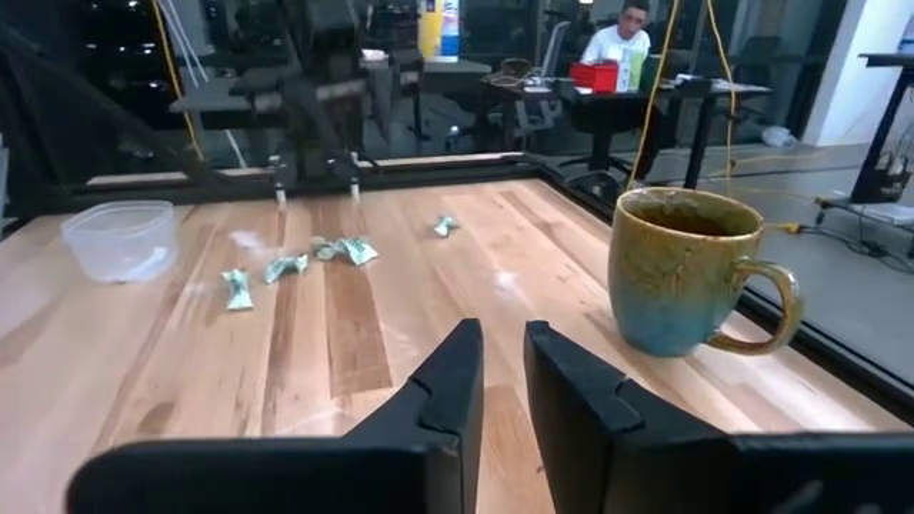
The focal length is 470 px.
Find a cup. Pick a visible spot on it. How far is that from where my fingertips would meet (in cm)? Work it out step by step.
Where the fingertips would meet: pixel (508, 339), depth ≈ 10.9 cm
Cup: pixel (709, 243), depth ≈ 29.4 cm
Ahead = object depth − fingertip depth = 29.4 − 10.9 = 18.5 cm
Right of the fingertips ≈ 14.6 cm
Down from the fingertips ≈ -2.9 cm
Straight-line distance = √(ahead² + right² + down²) = √(18.5² + 14.6² + (-2.9)²) = 23.7 cm
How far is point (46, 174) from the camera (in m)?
0.612
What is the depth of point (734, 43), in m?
3.870
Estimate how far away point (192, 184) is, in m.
0.686
